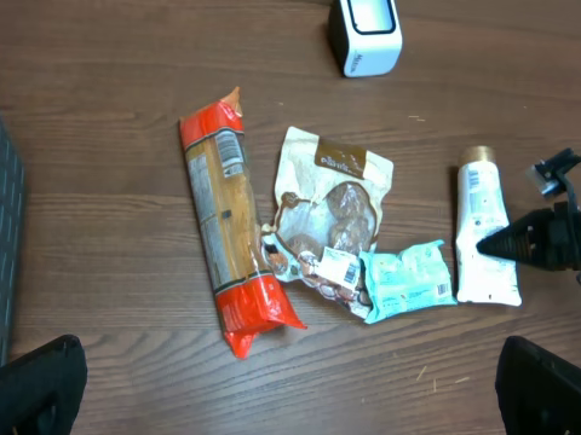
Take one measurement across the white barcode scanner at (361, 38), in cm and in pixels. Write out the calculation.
Physical span ≈ 10.8 cm
Edge pixels: (329, 38), (401, 38)
Span in pixels = 401 - 329 = 72 px
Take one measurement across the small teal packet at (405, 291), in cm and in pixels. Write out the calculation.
Physical span ≈ 6.6 cm
Edge pixels: (398, 254), (410, 311)
Span in pixels = sqrt((410 - 398)^2 + (311 - 254)^2) = 58 px
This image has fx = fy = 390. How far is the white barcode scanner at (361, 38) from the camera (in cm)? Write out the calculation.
Distance = focal length * physical span / span in pixels = 390 * 10.8 / 72 = 58.5 cm
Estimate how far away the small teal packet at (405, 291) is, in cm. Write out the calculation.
Distance = focal length * physical span / span in pixels = 390 * 6.6 / 58 = 44.4 cm
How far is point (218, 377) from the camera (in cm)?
40.3
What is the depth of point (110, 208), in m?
0.452
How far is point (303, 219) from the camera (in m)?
0.474
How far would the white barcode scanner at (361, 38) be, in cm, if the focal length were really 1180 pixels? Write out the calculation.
Distance = focal length * physical span / span in pixels = 1180 * 10.8 / 72 = 177.0 cm
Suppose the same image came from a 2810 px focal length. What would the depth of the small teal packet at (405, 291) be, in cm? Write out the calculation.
Distance = focal length * physical span / span in pixels = 2810 * 6.6 / 58 = 319.8 cm
